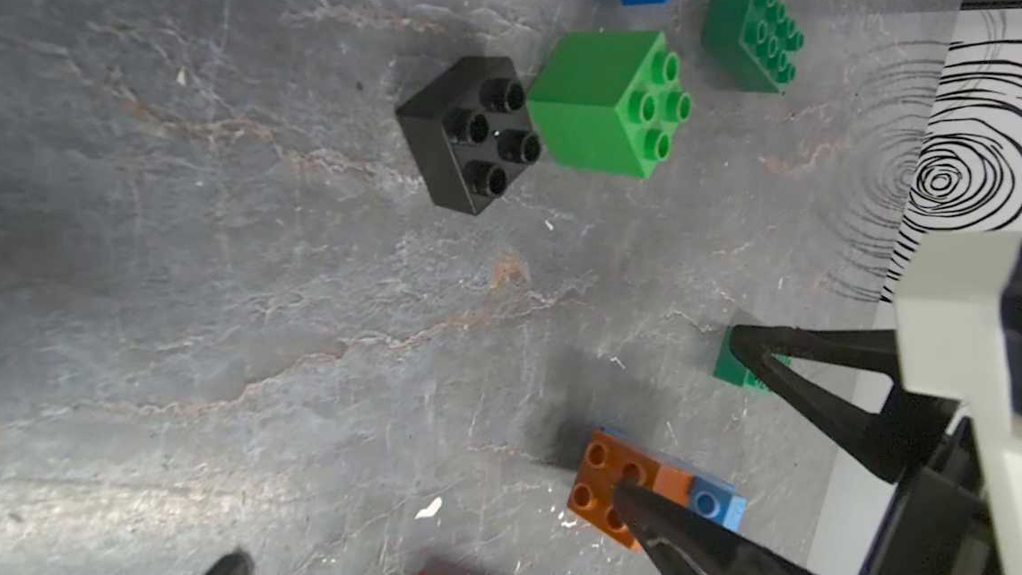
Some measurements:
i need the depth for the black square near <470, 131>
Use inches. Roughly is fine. ~6 inches
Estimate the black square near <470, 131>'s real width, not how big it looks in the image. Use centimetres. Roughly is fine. ~4 centimetres
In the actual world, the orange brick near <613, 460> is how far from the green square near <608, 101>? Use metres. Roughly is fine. ~0.14 metres
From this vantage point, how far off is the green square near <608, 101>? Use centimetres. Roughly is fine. ~18 centimetres
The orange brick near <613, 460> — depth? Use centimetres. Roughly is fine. ~25 centimetres
